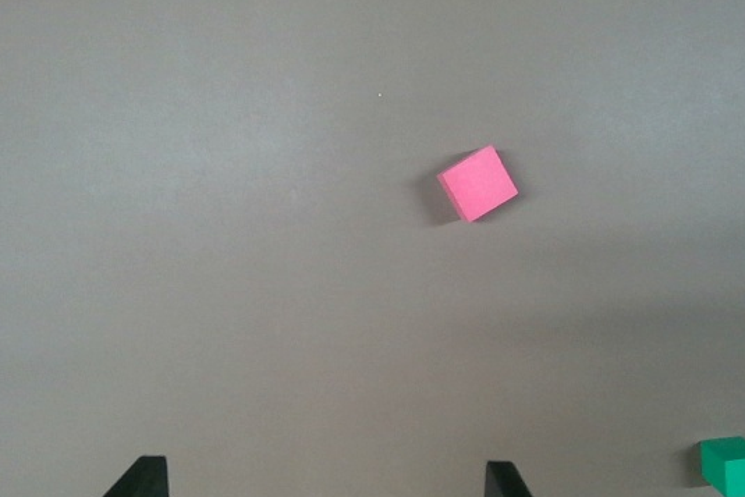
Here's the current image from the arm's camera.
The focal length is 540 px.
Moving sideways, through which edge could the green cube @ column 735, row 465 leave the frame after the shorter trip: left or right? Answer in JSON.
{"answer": "right"}

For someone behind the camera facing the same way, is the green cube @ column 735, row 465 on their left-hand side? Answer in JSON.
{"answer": "no"}

